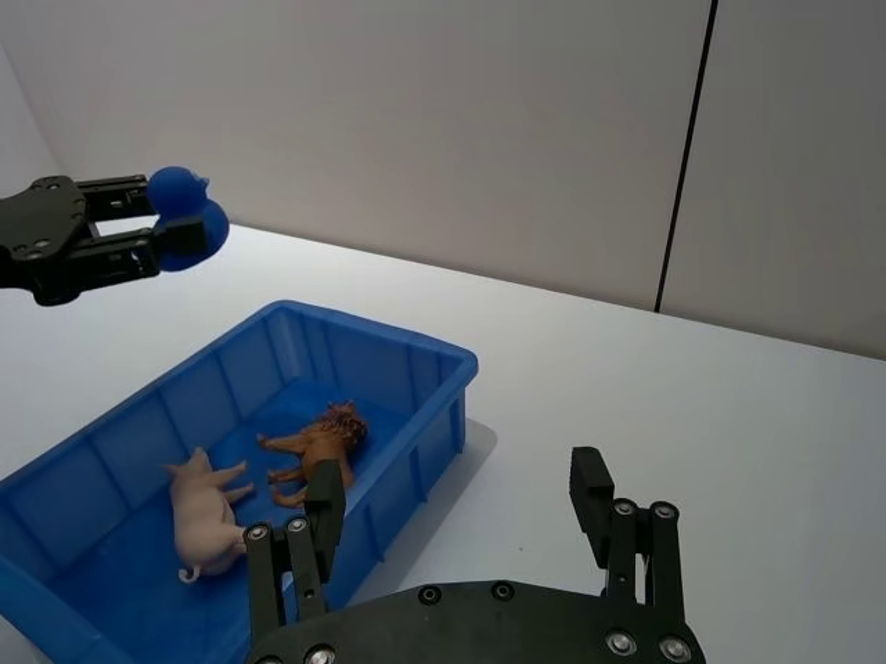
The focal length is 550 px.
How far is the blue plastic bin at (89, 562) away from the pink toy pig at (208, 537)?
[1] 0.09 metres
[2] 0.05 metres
1
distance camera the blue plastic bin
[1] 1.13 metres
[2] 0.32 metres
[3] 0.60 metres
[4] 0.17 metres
2
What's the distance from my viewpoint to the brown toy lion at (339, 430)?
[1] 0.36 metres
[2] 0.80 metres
1
